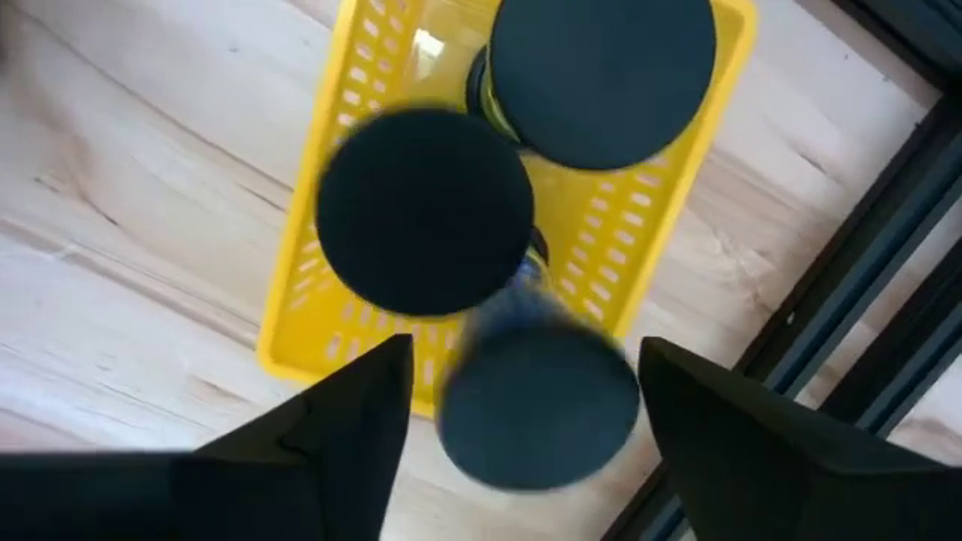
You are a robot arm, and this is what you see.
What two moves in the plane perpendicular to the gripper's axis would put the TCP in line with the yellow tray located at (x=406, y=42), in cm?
3.9 cm left, 7.2 cm up
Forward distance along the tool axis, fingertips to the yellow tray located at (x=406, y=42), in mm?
105 mm
